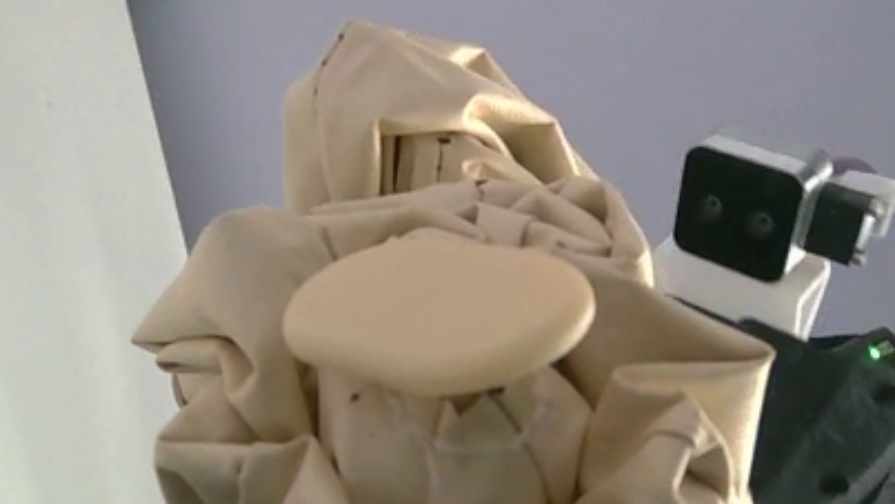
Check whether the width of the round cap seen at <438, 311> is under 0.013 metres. No.
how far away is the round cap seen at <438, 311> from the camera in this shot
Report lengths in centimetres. Estimated at 8.5 centimetres.
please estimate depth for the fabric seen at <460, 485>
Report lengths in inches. About 3.3 inches from the camera.
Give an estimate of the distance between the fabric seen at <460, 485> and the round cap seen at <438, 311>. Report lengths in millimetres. I get 17 millimetres.
